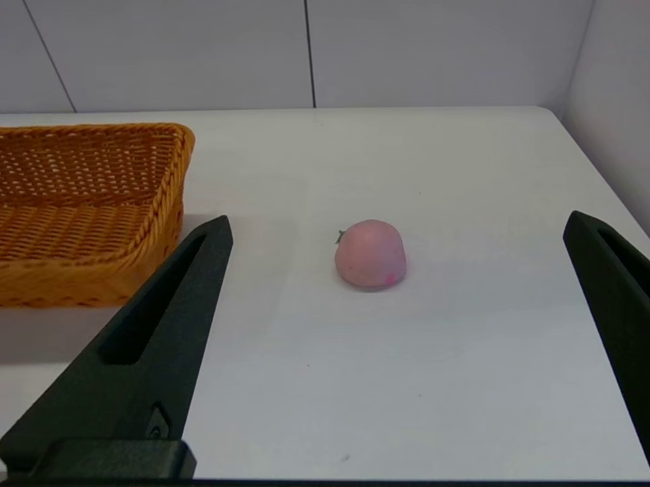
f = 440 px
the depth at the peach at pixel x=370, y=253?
33.7cm.
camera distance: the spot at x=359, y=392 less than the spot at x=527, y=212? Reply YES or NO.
YES.
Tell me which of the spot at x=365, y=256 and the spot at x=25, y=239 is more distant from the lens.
The spot at x=25, y=239.
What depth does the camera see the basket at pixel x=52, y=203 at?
47.3cm.
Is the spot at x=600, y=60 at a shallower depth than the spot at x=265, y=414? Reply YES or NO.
NO.
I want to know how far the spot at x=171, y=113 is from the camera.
70.4cm.
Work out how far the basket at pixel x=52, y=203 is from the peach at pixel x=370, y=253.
34.9cm.
